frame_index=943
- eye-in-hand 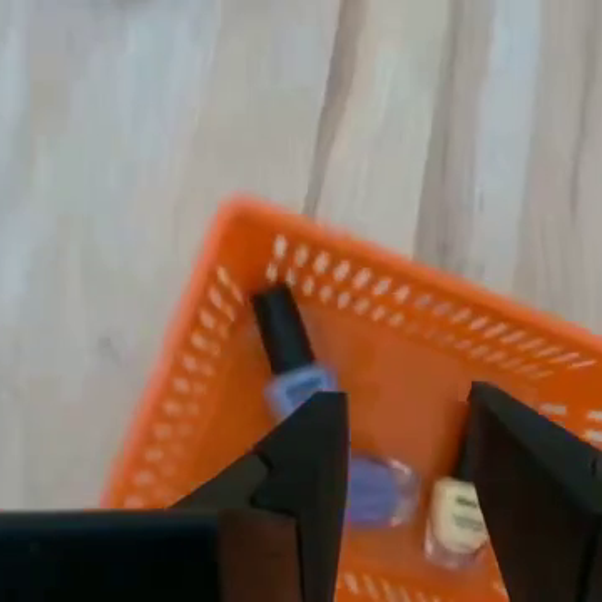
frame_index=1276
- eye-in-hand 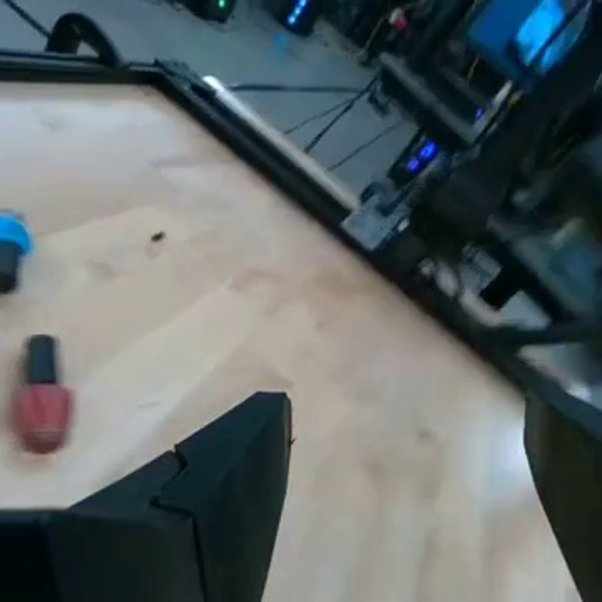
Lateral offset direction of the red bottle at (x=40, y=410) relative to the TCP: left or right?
left
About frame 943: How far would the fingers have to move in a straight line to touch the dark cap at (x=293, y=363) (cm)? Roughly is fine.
8 centimeters
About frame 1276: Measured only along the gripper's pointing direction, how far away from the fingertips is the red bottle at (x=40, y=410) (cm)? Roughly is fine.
12 centimeters
